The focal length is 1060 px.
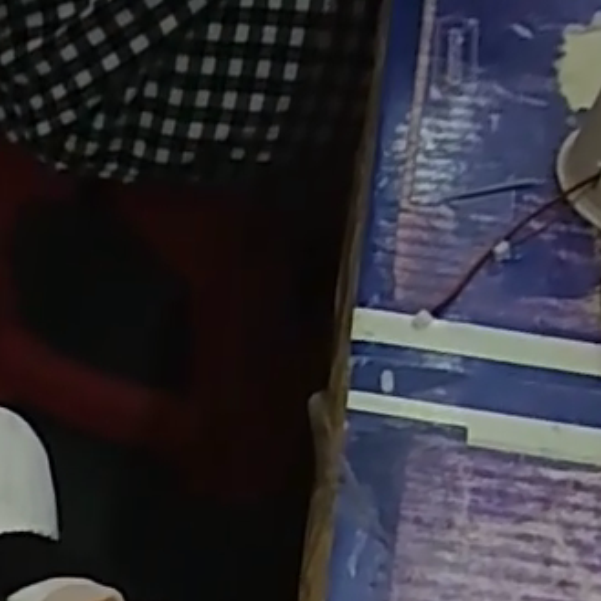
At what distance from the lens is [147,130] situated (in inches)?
24.42

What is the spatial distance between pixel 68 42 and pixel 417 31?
235 millimetres

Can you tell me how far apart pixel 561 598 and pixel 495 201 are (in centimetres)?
14.4

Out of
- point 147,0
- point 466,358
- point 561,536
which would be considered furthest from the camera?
point 147,0

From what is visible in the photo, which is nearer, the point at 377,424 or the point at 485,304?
the point at 377,424

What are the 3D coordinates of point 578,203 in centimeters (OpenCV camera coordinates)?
(9.5, -3.2, 37.7)

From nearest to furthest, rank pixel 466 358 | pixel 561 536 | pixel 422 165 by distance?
pixel 561 536 < pixel 466 358 < pixel 422 165

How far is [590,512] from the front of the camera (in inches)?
12.46

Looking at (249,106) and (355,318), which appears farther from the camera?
(249,106)

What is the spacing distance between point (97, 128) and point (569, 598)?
40.8cm

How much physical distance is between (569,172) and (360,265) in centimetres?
8.4

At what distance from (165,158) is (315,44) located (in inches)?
4.23

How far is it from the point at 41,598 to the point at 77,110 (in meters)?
0.40

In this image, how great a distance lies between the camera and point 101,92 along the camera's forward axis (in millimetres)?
598

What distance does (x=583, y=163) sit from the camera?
376mm

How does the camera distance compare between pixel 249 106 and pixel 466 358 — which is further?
pixel 249 106

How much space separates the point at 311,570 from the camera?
0.30 metres

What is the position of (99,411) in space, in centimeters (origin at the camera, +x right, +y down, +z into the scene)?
(-17.8, 9.9, 92.5)

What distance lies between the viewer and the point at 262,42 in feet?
1.99

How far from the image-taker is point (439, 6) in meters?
0.43

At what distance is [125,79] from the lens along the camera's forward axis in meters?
0.59

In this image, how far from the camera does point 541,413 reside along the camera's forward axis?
0.33 meters

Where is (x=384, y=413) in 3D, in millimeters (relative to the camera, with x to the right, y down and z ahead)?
(26, 35, 330)
